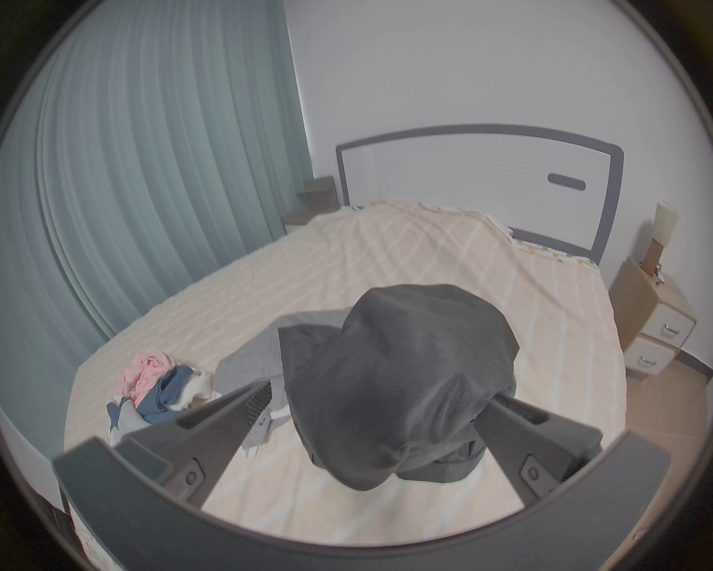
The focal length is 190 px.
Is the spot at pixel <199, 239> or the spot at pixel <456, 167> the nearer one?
the spot at pixel <456, 167>
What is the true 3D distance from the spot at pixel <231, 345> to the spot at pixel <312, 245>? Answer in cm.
54.7cm
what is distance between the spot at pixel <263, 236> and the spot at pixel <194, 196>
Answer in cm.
53.2cm
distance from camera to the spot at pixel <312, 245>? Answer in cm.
83.5cm
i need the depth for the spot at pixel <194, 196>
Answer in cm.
82.5cm
